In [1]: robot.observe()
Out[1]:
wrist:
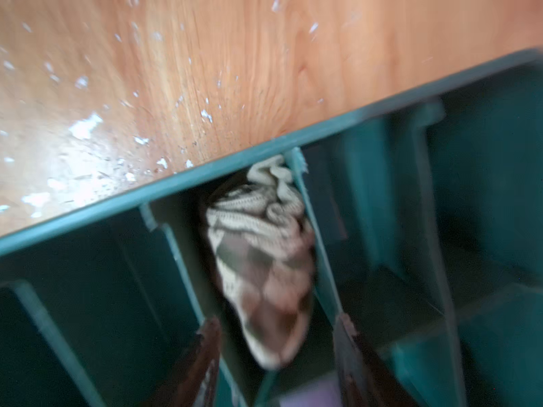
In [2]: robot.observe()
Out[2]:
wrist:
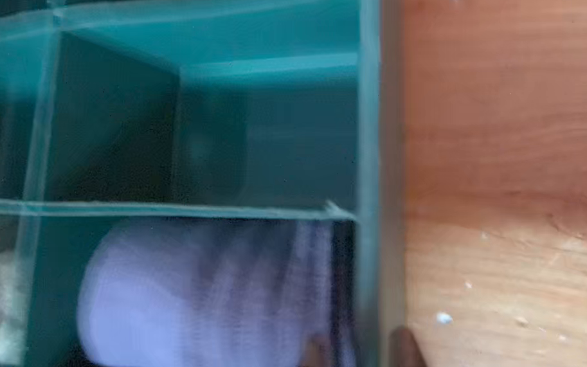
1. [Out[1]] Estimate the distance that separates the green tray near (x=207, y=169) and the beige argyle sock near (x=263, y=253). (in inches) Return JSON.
{"result_in": 1.9}
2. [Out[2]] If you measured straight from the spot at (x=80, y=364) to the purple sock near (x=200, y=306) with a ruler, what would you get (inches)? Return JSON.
{"result_in": 2.2}
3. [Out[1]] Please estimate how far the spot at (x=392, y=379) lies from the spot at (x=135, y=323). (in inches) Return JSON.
{"result_in": 6.2}
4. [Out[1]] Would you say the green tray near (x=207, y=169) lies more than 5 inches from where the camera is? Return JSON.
{"result": false}
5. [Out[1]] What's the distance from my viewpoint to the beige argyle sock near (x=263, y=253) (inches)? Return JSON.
{"result_in": 4.3}
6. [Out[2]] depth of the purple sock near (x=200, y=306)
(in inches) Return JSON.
{"result_in": 5.5}
